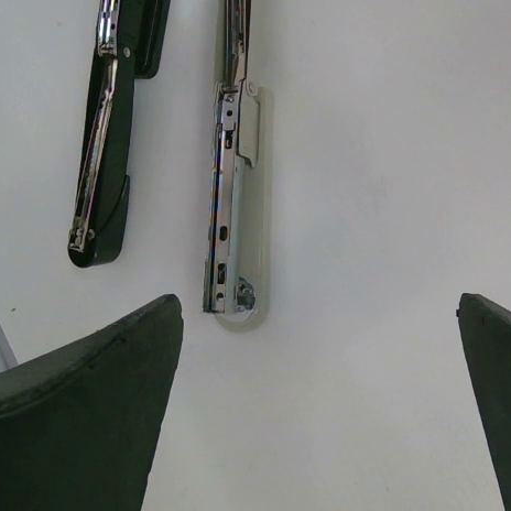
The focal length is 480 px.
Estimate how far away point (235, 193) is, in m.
0.28
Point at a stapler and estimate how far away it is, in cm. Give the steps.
Pixel: (228, 193)
Endpoints: (233, 329), (251, 36)
Apparent span = √((251 - 233)² + (329 - 36)²) = 294 px
True span ≈ 18.4 cm
Distance from the camera = focal length × true span / apparent span = 480 × 18.4 / 294 = 30.0 cm
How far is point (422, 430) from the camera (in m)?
0.27
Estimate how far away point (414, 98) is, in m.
0.27
